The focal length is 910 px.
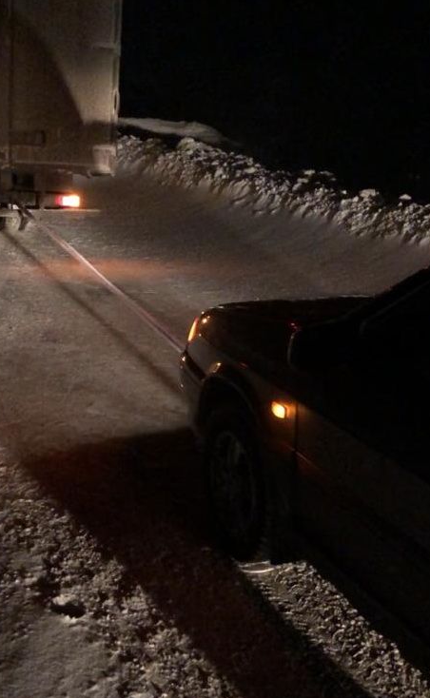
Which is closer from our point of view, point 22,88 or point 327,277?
point 22,88

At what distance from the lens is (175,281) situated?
1060 centimetres

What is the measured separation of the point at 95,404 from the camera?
250 inches

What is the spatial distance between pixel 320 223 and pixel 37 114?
5.22 m

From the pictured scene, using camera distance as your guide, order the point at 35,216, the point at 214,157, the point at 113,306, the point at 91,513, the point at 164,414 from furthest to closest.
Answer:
the point at 214,157 > the point at 35,216 > the point at 113,306 > the point at 164,414 > the point at 91,513

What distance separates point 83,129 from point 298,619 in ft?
22.3

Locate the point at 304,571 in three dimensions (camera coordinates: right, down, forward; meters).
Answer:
(0.43, 1.06, 4.32)

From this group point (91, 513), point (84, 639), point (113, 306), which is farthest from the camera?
point (113, 306)

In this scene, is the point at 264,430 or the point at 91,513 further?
the point at 91,513

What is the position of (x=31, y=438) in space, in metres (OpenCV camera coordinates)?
(-1.13, 0.56, 5.66)

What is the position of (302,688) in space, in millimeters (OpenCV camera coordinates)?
(335, 1297, 3445)

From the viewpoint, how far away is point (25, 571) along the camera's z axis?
4.10 m

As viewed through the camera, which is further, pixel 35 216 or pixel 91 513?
pixel 35 216

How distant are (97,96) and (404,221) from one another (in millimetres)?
4913

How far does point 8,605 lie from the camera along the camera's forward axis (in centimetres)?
383

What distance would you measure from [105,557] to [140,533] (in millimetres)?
300

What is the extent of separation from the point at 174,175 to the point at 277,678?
1466 centimetres

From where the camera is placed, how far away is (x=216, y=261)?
12.0 m

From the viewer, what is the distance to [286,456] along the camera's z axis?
3.78m

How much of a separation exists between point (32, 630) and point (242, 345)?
159 centimetres

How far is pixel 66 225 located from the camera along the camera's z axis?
13.7m

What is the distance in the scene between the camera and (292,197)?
14.4 meters

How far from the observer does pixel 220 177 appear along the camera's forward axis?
16089 millimetres
